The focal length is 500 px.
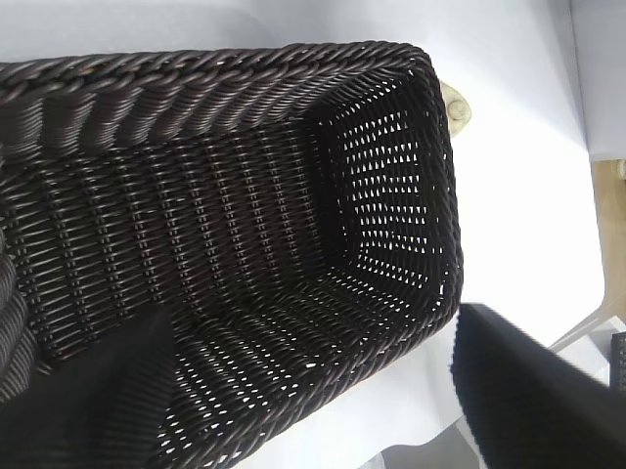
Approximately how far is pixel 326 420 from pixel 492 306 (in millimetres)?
247

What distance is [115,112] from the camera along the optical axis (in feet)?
0.778

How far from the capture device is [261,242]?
366mm

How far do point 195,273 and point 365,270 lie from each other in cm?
12.9

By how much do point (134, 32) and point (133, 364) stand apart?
0.285m

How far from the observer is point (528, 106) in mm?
605

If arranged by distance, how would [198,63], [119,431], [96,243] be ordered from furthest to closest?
[96,243] > [198,63] > [119,431]

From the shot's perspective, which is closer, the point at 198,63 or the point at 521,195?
the point at 198,63

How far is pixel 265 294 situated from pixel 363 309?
7.4cm

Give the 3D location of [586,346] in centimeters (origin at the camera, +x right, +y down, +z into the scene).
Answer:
(63.4, 29.7, 120.8)

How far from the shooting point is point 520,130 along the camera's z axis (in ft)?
1.953

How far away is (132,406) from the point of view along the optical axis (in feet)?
0.310

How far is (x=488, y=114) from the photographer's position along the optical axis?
557 millimetres

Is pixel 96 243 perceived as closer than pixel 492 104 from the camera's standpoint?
Yes

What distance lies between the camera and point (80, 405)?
0.249 ft

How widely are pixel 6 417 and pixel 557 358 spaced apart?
0.092m

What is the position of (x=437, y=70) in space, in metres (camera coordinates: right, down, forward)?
(0.118, -0.150, 0.504)

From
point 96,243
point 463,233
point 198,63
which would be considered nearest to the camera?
point 198,63

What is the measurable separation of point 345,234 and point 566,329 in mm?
420

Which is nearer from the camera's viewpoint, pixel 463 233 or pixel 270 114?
pixel 270 114

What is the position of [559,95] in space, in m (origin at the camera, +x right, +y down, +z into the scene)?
(0.306, -0.160, 0.647)

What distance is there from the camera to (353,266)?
398 mm

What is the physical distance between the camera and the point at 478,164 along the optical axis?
0.549 meters
